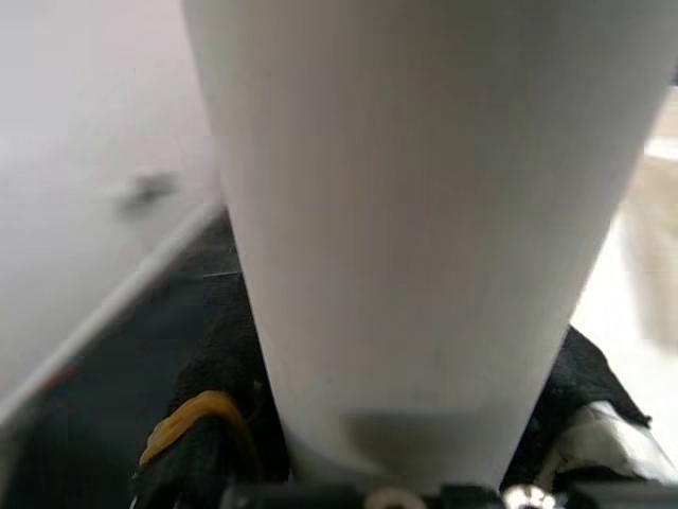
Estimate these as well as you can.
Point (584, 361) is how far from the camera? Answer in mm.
66 millimeters
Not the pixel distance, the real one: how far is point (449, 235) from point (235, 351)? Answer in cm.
3.8 centimeters
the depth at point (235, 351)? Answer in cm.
6.5 centimeters
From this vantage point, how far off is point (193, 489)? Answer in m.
0.060 meters
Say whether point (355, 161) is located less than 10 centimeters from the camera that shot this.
yes
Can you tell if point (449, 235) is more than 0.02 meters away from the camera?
yes
